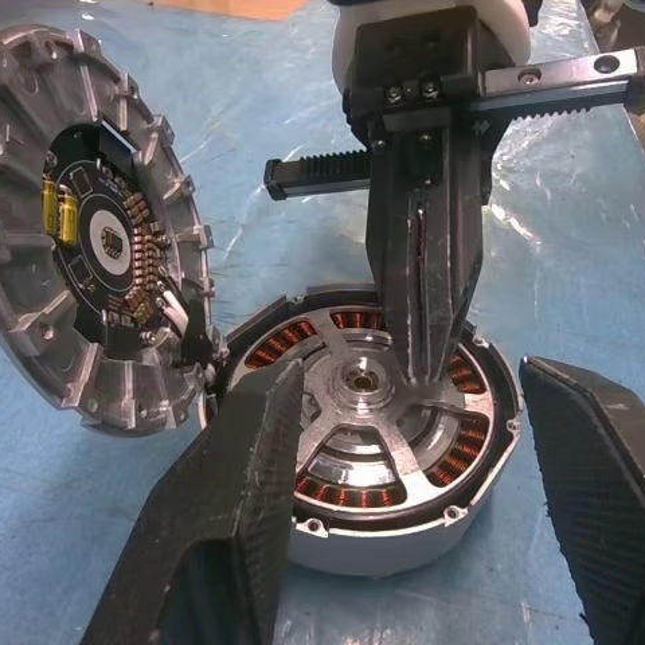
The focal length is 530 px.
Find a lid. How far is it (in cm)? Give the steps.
Pixel: (88, 272)
Endpoints: (6, 30), (154, 431)
Size in the image = sqrt((154 - 6)**2 + (431 - 30)**2) = 427 px
Actual size ~ 8.5 cm
Distance from the camera = focal length * actual size / size in the image = 530 * 8.5 / 427 = 10.6 cm
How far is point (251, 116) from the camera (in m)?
0.37
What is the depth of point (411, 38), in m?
0.14
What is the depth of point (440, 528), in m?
0.13
